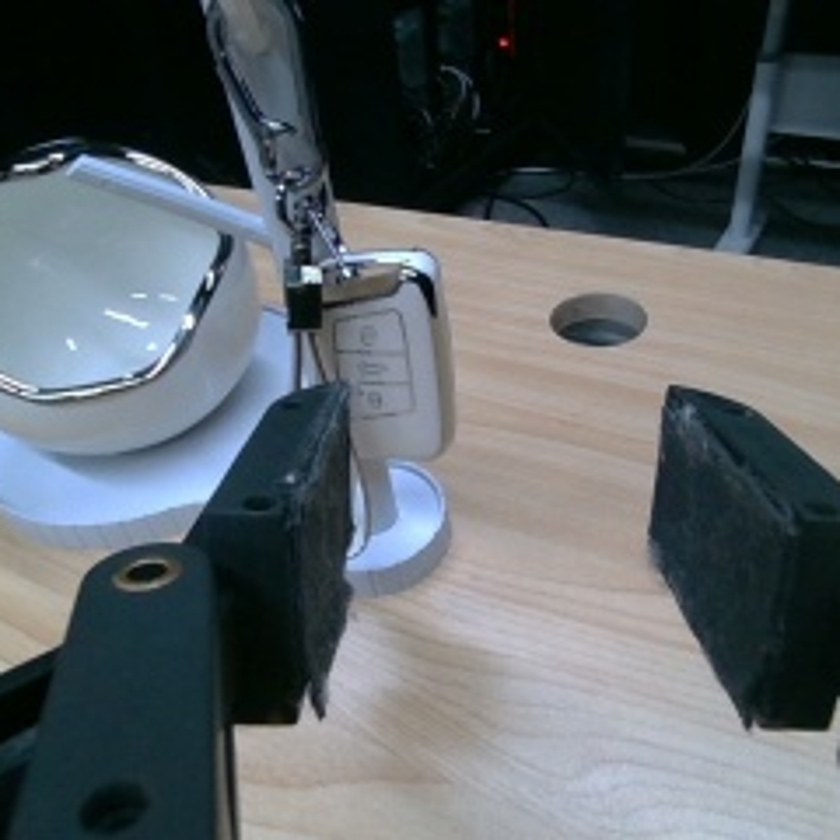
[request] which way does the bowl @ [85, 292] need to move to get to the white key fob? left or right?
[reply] right
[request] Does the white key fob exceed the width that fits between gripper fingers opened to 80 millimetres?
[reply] No.
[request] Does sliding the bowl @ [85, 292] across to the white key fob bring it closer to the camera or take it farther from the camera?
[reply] closer
